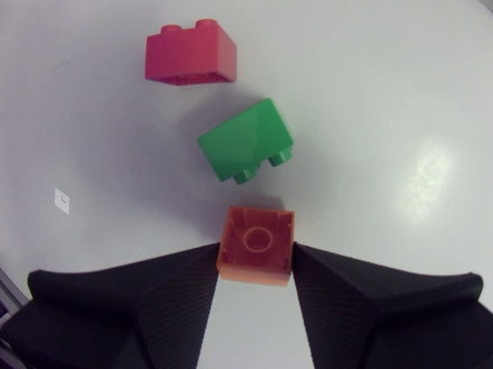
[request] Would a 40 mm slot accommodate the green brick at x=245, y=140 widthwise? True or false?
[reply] true
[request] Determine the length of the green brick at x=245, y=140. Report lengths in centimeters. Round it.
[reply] About 3 cm, I think.
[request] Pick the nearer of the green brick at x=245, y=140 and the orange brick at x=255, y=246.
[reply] It looks like the green brick is nearer.
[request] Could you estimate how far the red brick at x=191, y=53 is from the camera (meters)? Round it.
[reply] Approximately 0.08 m.
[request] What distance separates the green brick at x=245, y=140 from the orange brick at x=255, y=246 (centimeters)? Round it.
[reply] Estimated: 7 cm.
